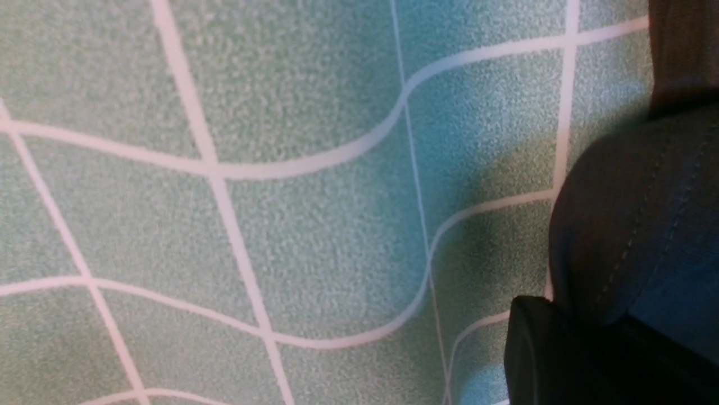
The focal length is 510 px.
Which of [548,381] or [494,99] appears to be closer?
[548,381]

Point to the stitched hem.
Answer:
[637,225]

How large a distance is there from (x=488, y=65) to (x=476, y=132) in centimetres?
1.5

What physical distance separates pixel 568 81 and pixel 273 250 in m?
0.07

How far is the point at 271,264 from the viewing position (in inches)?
4.26

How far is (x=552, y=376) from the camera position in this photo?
8.7 centimetres

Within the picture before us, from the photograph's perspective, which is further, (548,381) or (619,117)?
(619,117)

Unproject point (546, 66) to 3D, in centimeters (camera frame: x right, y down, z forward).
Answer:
(4.0, -3.0, 10.9)

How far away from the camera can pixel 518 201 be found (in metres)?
0.13

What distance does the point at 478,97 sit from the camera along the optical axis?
0.11 m

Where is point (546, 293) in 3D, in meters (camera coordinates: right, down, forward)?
(0.052, 0.024, 0.142)

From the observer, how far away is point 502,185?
4.84 inches

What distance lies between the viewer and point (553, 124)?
117 millimetres

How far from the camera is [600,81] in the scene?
114 millimetres

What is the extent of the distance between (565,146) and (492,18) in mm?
37

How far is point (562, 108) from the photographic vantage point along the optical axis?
11.5cm

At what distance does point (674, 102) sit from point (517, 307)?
0.06 m
